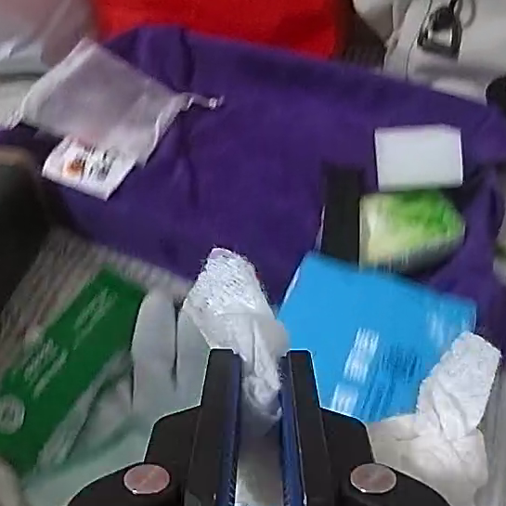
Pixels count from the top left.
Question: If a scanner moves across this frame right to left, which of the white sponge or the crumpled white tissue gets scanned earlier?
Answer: The white sponge

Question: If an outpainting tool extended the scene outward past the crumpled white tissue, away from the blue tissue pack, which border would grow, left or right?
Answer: Left

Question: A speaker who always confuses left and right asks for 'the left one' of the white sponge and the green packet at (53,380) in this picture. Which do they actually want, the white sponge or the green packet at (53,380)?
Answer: The white sponge

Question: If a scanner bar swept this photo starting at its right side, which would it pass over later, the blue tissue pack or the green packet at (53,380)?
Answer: The green packet

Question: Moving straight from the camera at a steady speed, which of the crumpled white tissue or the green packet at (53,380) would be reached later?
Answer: The green packet

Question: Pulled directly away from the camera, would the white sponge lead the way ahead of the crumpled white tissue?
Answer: Yes

